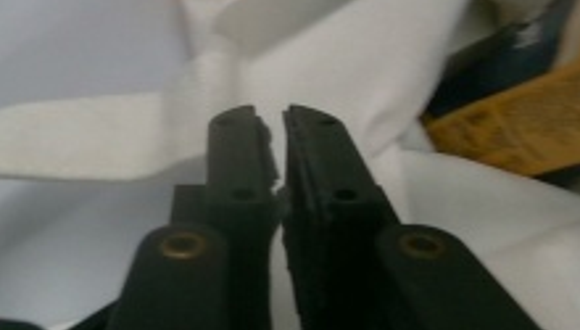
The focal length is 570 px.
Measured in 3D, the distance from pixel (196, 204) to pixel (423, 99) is 11.0 cm.
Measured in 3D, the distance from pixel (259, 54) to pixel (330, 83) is 2.3 cm.
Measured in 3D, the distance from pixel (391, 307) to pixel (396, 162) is 10.7 cm.
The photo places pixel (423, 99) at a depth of 17.8 cm.
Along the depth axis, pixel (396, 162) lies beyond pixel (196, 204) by 8.6 cm.
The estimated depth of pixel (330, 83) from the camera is 16.8 cm.
